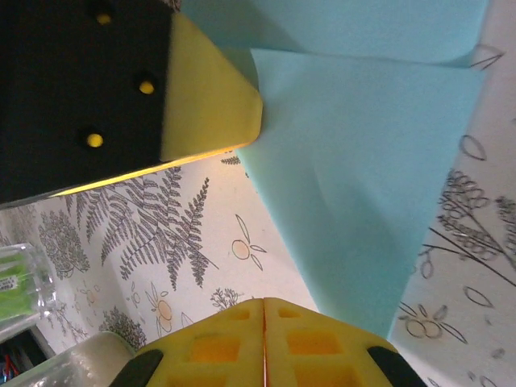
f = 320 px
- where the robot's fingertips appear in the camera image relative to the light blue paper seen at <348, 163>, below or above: Below.
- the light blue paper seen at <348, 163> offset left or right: 25 mm to the right.
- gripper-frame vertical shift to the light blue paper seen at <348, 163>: 41 mm up.
